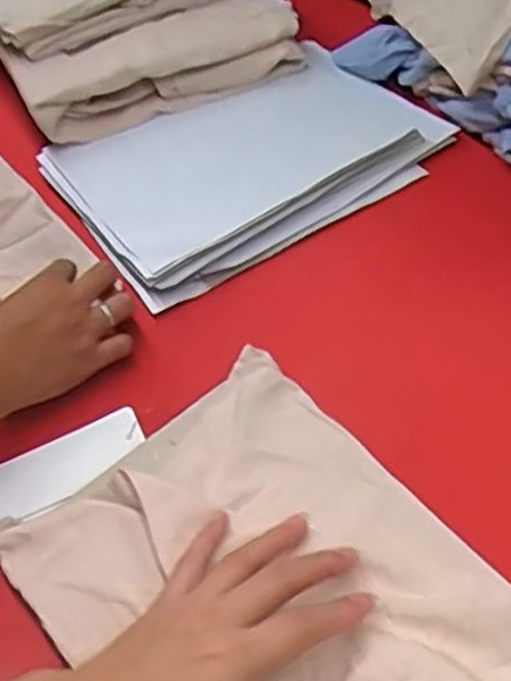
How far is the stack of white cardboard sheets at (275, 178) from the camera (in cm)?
68.2
